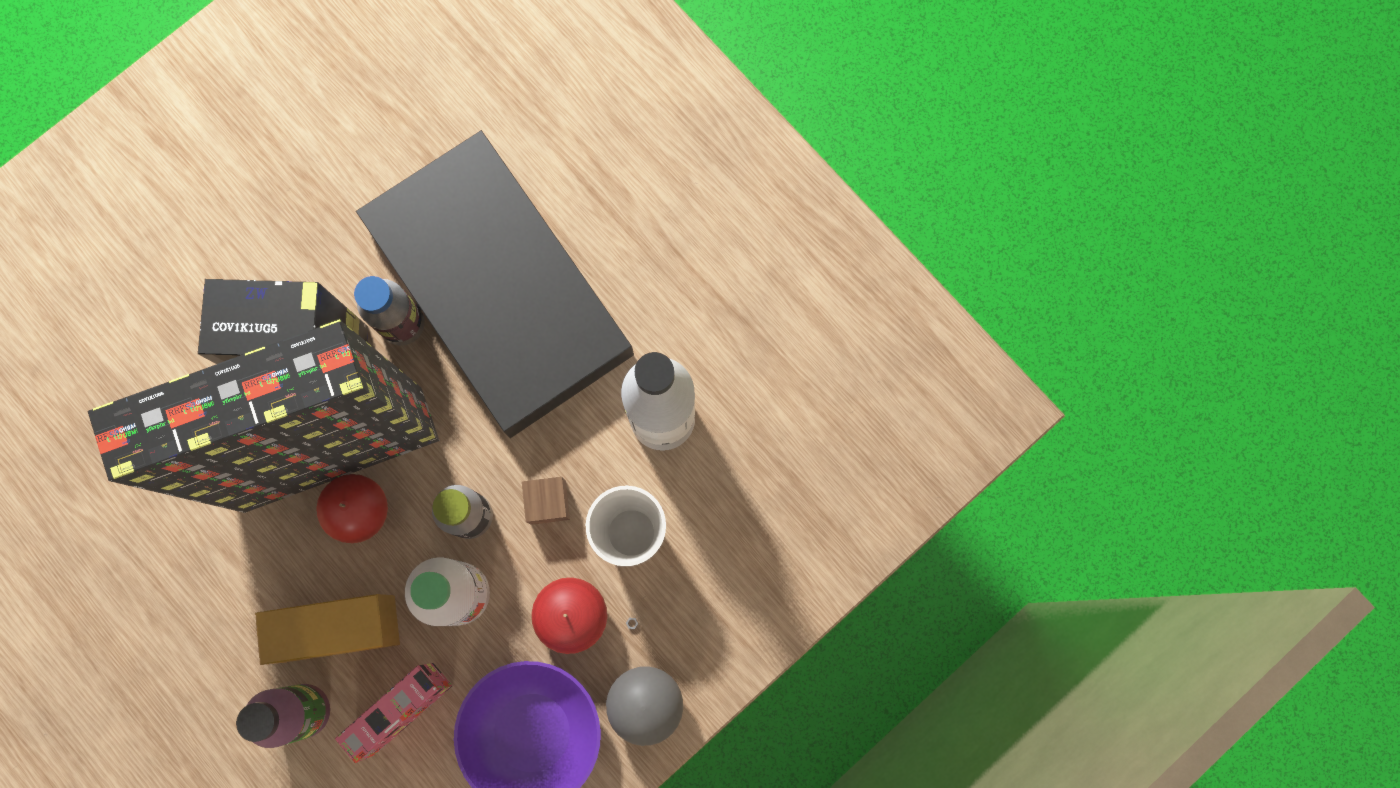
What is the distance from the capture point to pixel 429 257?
1.195 m

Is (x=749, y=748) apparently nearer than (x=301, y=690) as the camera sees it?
No

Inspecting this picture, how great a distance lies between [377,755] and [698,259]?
20.99 inches

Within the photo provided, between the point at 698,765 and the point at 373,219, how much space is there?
1.063 metres

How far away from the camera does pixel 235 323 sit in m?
1.058

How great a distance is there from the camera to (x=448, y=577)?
3.536 ft

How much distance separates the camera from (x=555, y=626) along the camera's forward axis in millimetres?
1124

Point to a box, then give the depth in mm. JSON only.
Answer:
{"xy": [495, 284], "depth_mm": 1191}

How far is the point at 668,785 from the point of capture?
193.4 cm

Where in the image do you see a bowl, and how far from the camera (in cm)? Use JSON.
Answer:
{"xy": [527, 729], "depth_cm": 116.3}

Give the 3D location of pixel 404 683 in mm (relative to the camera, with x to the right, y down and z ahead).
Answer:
(-248, 243, 1105)

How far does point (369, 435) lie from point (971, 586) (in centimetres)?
115.7

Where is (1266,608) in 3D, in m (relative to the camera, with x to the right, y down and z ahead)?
(0.476, 0.180, 1.109)

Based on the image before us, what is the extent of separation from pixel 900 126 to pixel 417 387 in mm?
1158

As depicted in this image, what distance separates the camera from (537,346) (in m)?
1.181

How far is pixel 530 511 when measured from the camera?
1163 mm

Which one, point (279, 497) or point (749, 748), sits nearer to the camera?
point (279, 497)

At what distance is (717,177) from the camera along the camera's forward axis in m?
1.253

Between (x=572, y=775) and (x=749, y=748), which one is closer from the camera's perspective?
(x=572, y=775)
